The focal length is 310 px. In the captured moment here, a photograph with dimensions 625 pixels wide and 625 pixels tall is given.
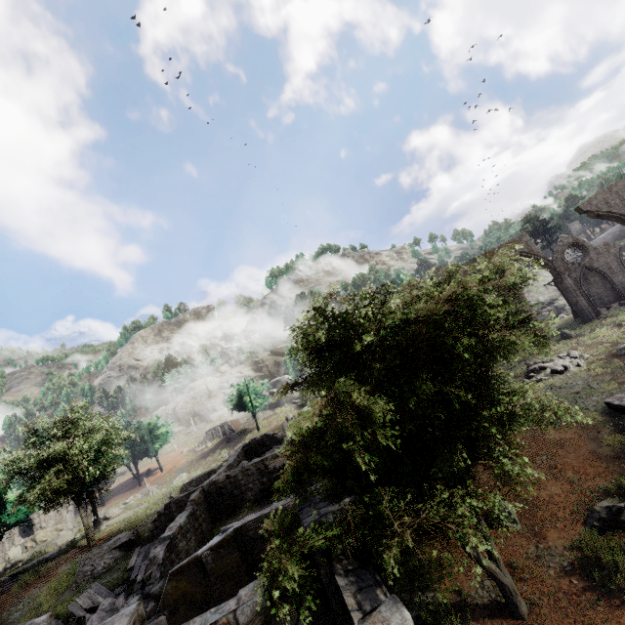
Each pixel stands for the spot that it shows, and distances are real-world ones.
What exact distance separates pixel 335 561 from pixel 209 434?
57.8 metres

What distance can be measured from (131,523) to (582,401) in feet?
104

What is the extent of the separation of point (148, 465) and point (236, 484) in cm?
5587

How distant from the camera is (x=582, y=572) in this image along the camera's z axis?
29.2 ft

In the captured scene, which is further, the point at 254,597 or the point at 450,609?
the point at 450,609

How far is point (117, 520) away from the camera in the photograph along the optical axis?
31.0 metres

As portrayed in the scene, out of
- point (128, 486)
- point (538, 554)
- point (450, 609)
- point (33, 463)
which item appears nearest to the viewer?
point (450, 609)

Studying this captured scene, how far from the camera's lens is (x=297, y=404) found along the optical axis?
56.7 m

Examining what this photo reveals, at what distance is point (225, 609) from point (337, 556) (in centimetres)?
257

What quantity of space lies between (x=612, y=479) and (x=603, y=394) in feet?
23.2

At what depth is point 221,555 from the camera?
11641mm

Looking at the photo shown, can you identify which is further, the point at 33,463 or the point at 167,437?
the point at 167,437

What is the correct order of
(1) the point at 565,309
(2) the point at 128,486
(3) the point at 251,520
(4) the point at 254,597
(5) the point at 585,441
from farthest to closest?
1. (2) the point at 128,486
2. (1) the point at 565,309
3. (5) the point at 585,441
4. (3) the point at 251,520
5. (4) the point at 254,597

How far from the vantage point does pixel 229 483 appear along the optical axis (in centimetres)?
2136

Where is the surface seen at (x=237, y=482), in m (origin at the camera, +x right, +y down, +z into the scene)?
(-5.11, 11.65, 21.36)

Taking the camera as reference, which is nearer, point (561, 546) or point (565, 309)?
point (561, 546)

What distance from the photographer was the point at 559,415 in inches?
301

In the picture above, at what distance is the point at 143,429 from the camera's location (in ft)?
172

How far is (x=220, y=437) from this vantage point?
188 feet

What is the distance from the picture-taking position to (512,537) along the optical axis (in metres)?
10.9

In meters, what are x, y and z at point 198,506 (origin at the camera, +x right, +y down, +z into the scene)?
(-7.08, 12.07, 19.45)

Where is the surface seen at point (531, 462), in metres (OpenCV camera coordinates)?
(9.79, 6.70, 13.96)

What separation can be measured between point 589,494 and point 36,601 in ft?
101
